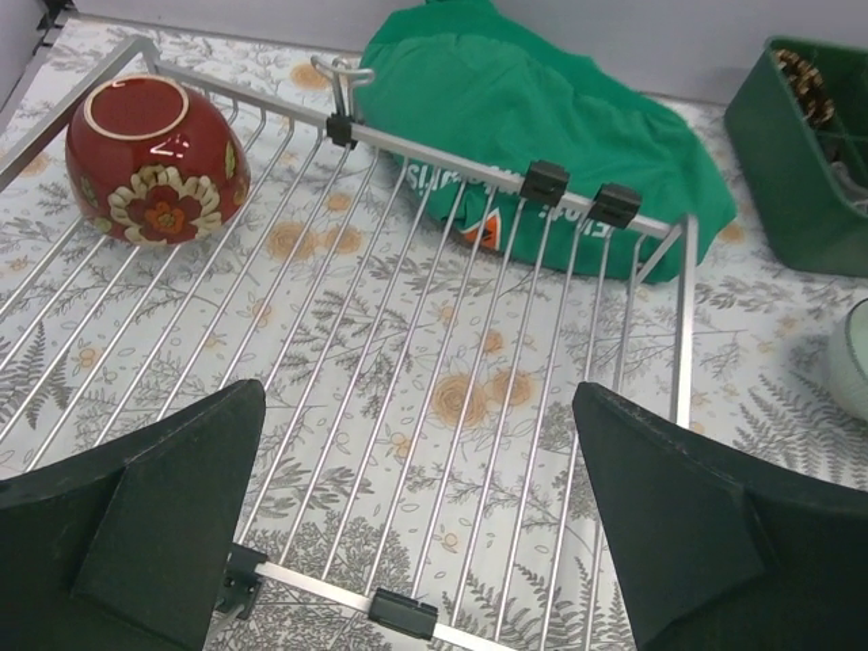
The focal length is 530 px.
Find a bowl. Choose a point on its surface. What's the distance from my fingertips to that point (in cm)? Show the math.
Where the fingertips would meet: at (418, 394), depth ≈ 14.9 cm
Bowl: at (158, 170), depth ≈ 31.3 cm
Forward = object depth - fingertip depth = 31.3 - 14.9 = 16.4 cm
Right of the fingertips ≈ -15.6 cm
Down from the fingertips ≈ -11.3 cm
Straight-line distance = √(forward² + right² + down²) = √(16.4² + (-15.6)² + (-11.3)²) = 25.3 cm
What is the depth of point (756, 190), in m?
0.512
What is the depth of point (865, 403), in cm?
37.1
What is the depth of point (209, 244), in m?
0.406
